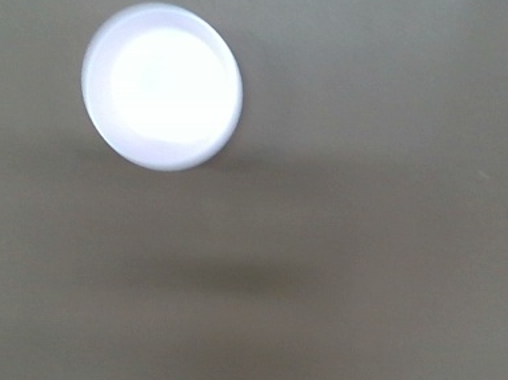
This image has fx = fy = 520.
Width across the pink bowl, please. (in mm)

131 mm

What's the distance from my viewpoint to the pink bowl? (in mm)

434 mm

